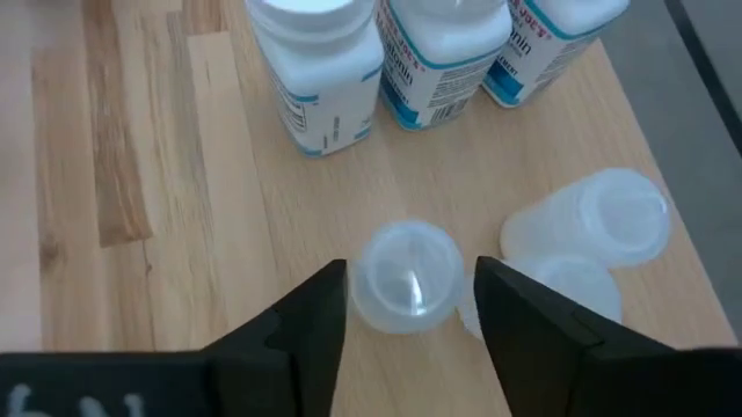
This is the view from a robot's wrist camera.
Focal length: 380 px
**Which way would a fan aimed from the small translucent bottle near (601, 220) at the white cap near (307, 21) push the air, right or left as seen by the camera?**
left

**Shove the small translucent bottle near (601, 220) toward the white cap near (307, 21): does it go right or left in this picture?**
left

